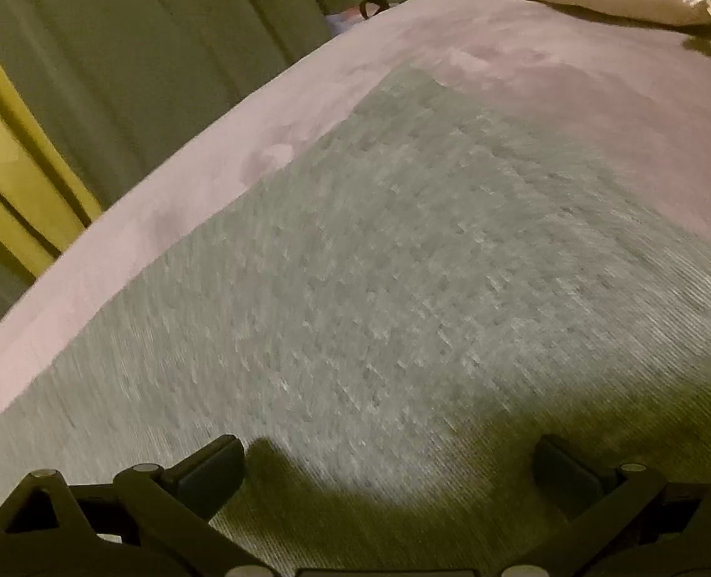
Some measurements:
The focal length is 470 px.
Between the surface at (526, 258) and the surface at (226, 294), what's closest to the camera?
the surface at (526, 258)

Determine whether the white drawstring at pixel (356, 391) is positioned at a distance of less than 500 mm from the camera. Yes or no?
not in frame

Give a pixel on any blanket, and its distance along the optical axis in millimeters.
(569, 69), 239 mm

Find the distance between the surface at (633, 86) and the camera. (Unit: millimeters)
213 mm

